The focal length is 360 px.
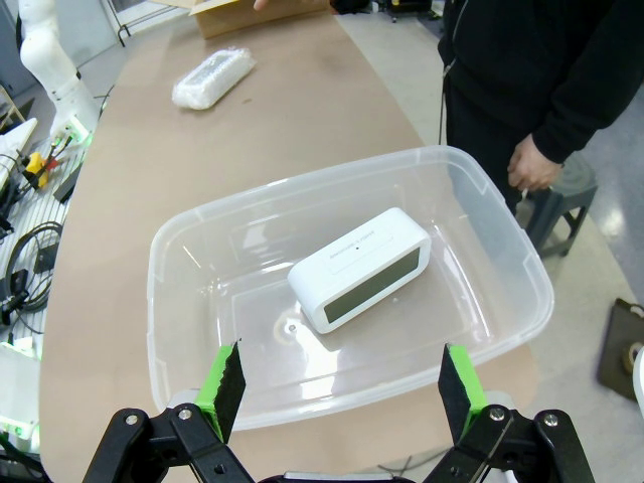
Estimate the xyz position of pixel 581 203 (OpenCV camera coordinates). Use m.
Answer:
(0.895, -0.162, 1.036)

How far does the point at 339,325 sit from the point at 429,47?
2.506 m

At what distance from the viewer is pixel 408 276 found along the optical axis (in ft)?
1.190

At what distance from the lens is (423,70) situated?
206.2cm

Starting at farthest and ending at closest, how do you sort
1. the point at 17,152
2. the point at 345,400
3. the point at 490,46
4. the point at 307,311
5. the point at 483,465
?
1. the point at 17,152
2. the point at 490,46
3. the point at 307,311
4. the point at 345,400
5. the point at 483,465

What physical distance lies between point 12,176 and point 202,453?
48.01 inches

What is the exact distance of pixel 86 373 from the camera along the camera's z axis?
36.7 centimetres

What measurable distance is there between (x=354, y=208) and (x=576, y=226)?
1246 millimetres

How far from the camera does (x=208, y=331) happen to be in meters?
0.379

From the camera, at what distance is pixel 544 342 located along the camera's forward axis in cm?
113.8

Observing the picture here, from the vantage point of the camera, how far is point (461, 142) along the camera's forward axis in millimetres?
689

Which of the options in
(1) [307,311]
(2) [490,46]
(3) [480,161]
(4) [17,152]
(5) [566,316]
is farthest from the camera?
(5) [566,316]

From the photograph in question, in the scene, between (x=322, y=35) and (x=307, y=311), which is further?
(x=322, y=35)

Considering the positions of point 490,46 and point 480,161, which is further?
point 480,161

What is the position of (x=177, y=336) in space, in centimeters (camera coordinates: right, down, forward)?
(-13.8, 8.2, 32.5)

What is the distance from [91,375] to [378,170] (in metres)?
0.409

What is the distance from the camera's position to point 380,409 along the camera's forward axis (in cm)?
31.6

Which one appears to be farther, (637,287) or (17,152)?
(637,287)

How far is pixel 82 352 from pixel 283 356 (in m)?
0.270

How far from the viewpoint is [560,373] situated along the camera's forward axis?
106.6 centimetres

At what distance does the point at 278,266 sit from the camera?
16.33 inches

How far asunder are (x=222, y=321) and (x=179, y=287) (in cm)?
6.3

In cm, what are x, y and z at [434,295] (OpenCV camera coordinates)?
(11.7, 4.7, 37.0)
